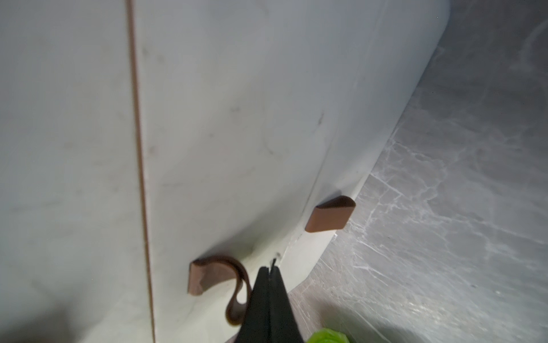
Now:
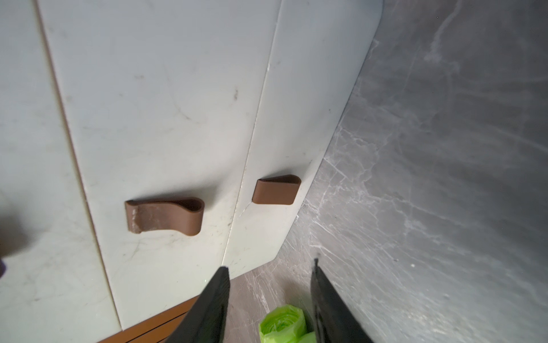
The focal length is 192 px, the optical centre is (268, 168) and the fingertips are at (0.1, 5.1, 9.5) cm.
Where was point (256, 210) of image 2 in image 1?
[305, 238]
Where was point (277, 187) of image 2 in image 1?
[333, 212]
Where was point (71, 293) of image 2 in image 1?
out of view
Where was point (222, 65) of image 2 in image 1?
[318, 85]
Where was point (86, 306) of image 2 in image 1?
out of view
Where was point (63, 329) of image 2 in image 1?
out of view
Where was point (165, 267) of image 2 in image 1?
[213, 319]
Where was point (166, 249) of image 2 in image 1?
[219, 300]
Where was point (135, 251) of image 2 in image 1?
[189, 313]
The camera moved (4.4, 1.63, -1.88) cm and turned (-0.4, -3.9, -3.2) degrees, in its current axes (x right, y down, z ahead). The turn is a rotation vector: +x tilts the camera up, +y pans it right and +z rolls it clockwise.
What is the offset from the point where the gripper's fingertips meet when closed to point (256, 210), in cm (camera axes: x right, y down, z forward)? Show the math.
In image 1: (305, 238)
Lens distortion: small
Without the rotation = (305, 238) rotated by (0.4, 3.9, 3.2) degrees = (315, 240)
Parallax in x = 315 − 256 = 59 px
Pixels from centre = 315 − 268 = 47 px
Depth = (focal length × move right − pixels from centre × move ahead) / parallax = (192 × 4.4 − 47 × (-1.88)) / 59 = (844.8 − (-88.36)) / 59 = 933.16 / 59 = 15.8 cm
Right of the camera ≈ -1.0 cm
Down from the camera ≈ 3.2 cm
From the fingertips = (right, down, depth) − fingertips = (-1.0, 3.2, 15.8) − (0.1, 5.1, 9.5) = (-1.1, -1.9, 6.3) cm
Between the fingers? no
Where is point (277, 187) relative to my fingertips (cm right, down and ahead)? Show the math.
In image 1: (333, 212)
Lens distortion: small
Without the rotation = (333, 212) rotated by (0.4, 3.9, 3.2) degrees = (345, 216)
Parallax in x = 345 − 277 = 68 px
Pixels from centre = 345 − 268 = 77 px
Depth = (focal length × move right − pixels from centre × move ahead) / parallax = (192 × 4.4 − 77 × (-1.88)) / 68 = (844.8 − (-144.76)) / 68 = 989.56 / 68 = 14.6 cm
Right of the camera = (x − centre x) × depth / focal length = (277 − 268) × 14.6 / 192 = 0.7 cm
Down from the camera = (y − centre y) × depth / focal length = (187 − 168) × 14.6 / 192 = 1.4 cm
From the fingertips = (right, down, depth) − fingertips = (0.7, 1.4, 14.6) − (0.1, 5.1, 9.5) = (0.6, -3.7, 5.1) cm
Between the fingers? no
